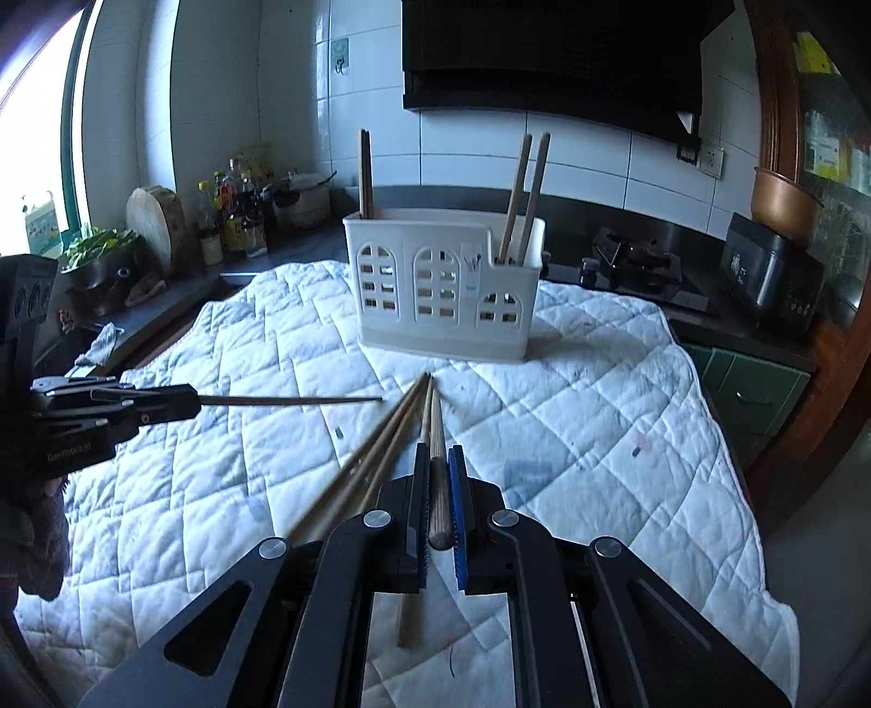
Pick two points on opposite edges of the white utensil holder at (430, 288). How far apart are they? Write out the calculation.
Physical size: about 15.8 cm
Edges: (434, 354), (445, 209)
Size in the image = sqrt((445 - 434)^2 + (354 - 209)^2) = 145 px
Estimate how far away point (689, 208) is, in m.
0.759
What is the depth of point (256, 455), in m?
0.248
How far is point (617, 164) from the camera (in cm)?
77.3
